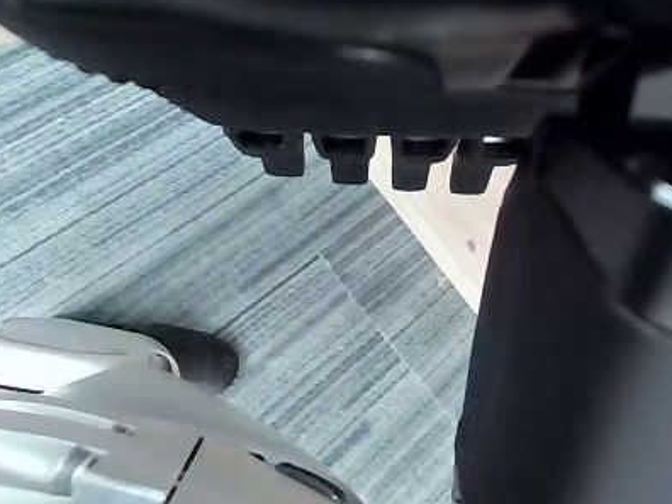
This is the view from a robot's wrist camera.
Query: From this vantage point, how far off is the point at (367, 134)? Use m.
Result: 0.077 metres.
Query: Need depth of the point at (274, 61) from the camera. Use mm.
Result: Looks like 52 millimetres.
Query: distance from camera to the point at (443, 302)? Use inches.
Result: Around 24.6 inches.
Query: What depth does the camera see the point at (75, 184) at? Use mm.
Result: About 559 millimetres.
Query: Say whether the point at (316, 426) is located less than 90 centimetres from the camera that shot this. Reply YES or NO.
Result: YES
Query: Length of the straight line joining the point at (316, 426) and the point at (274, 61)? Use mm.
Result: ~559 millimetres
